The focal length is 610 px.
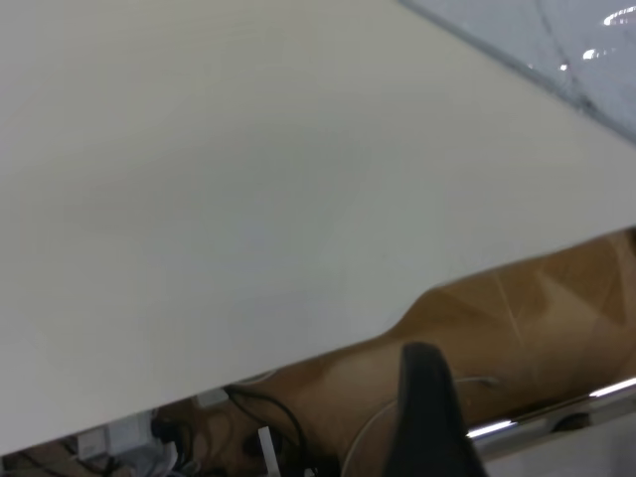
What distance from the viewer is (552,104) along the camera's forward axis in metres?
0.507

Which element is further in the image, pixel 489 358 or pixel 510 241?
pixel 489 358

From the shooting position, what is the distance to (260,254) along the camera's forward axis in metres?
0.473

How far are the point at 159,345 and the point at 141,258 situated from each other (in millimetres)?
68

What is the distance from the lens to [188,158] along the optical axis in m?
0.490

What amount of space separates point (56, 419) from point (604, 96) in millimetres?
498

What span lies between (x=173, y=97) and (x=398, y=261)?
0.227 m

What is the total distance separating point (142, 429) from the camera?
114.3cm

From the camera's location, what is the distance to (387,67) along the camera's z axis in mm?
510

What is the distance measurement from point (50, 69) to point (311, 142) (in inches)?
8.75

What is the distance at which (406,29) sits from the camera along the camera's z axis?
51.8 centimetres

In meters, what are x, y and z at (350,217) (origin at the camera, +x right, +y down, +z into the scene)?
(0.020, -0.023, 0.481)

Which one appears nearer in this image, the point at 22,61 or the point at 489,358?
the point at 22,61

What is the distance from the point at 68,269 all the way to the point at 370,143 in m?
0.256

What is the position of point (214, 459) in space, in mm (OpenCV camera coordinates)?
(-213, 414, 1183)

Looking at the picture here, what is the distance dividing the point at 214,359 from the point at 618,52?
41.8cm

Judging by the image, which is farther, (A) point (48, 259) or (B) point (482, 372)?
(B) point (482, 372)

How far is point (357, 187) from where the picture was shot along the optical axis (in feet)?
1.598

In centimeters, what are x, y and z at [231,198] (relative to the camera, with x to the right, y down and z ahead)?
(-7.4, -3.8, 48.3)

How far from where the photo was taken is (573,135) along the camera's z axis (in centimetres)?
50.2

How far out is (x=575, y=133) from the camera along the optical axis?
50.3 centimetres
